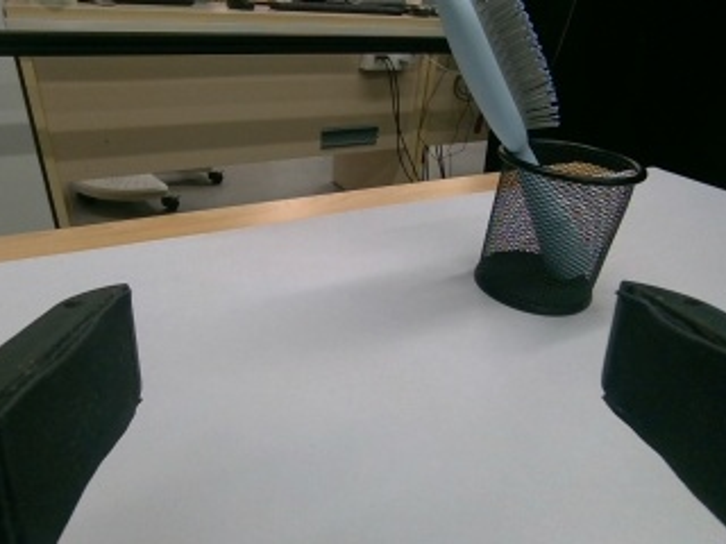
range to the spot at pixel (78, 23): 1055 millimetres
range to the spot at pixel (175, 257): 362 millimetres
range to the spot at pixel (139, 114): 1269 millimetres
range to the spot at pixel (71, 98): 1164 millimetres
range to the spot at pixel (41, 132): 1155 millimetres
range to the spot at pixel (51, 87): 1129 millimetres
